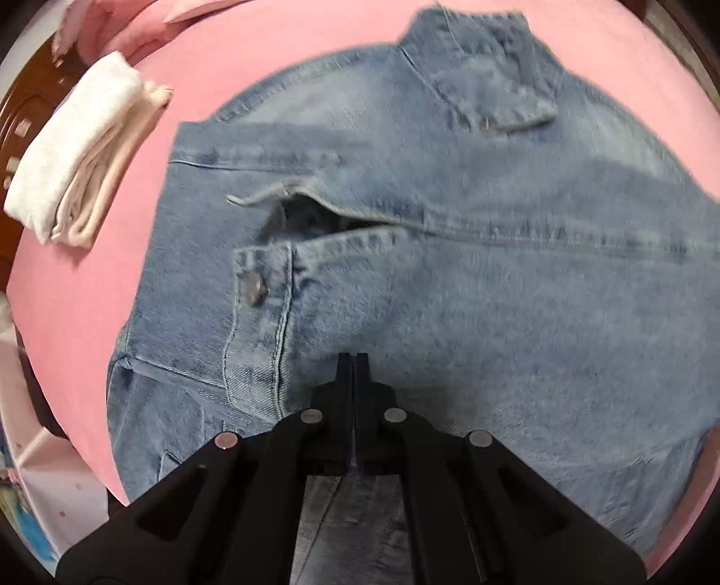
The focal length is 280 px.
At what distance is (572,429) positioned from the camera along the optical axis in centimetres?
10.4

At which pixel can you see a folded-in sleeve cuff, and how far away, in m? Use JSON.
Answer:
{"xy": [261, 288], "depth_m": 0.135}

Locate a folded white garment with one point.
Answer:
(77, 153)

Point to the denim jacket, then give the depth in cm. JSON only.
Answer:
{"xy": [450, 279], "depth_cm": 12.8}

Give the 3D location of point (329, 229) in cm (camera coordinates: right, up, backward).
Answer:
(-1.3, 3.6, -14.3)

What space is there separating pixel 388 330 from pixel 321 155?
0.372 ft

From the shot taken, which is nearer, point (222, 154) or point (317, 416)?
point (317, 416)

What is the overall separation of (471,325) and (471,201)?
0.064m

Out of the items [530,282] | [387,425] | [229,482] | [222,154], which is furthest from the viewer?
[222,154]

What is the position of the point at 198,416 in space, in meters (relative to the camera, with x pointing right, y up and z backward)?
(-0.100, -0.076, -0.147)

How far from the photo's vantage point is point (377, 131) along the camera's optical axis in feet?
0.506

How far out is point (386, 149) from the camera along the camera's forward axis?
0.482 feet

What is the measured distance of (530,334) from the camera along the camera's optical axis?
11.9cm

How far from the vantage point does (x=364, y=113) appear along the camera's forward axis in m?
0.160

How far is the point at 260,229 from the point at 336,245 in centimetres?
5.2

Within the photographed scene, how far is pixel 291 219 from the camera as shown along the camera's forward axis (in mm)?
148

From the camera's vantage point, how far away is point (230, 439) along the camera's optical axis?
70mm

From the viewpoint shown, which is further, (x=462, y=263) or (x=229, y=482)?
(x=462, y=263)

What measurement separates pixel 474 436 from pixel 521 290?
0.085 meters

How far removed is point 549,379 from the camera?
113 millimetres
